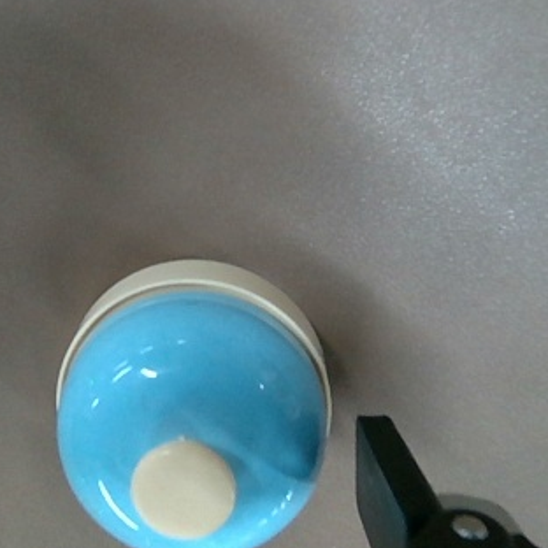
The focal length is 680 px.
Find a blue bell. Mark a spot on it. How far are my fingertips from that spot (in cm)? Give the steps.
Where the fingertips would meet: at (156, 431), depth ≈ 16.4 cm
Blue bell: at (194, 441), depth ≈ 12.6 cm
Forward = object depth - fingertip depth = 12.6 - 16.4 = -3.8 cm
Right of the fingertips ≈ 1.0 cm
Down from the fingertips ≈ -1.2 cm
Total distance = √(forward² + right² + down²) = √((-3.8)² + 1.0² + (-1.2)²) = 4.1 cm
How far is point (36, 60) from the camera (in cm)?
15.2
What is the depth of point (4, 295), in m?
0.16
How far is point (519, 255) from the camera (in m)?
0.15
